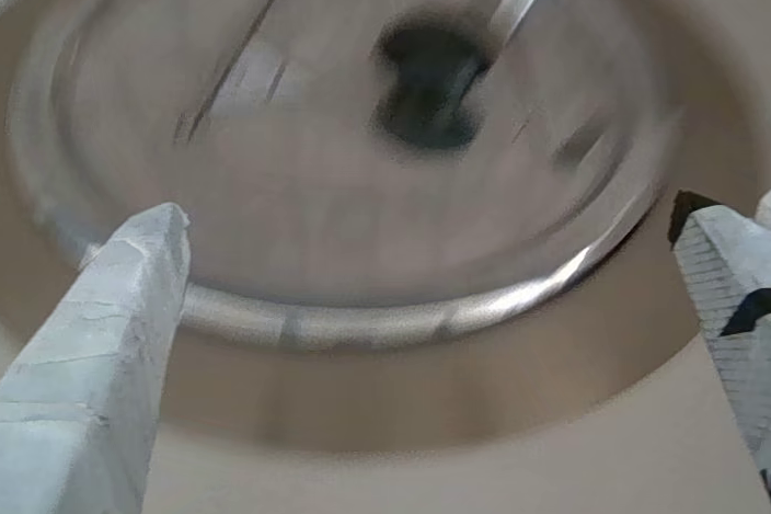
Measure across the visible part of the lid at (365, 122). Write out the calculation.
Physical size: about 23.9 cm
Edges: (11, 138), (667, 110)
Size in pixels = sqrt((667 - 11)^2 + (138 - 110)^2) = 657 px
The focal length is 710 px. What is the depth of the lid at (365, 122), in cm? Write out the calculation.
Depth = focal length * physical size / size in pixels = 710 * 23.9 / 657 = 25.8 cm
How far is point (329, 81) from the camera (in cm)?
27.6
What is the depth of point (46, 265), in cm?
22.0
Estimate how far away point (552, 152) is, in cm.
25.3
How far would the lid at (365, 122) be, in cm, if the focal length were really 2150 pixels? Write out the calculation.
Depth = focal length * physical size / size in pixels = 2150 * 23.9 / 657 = 78.2 cm
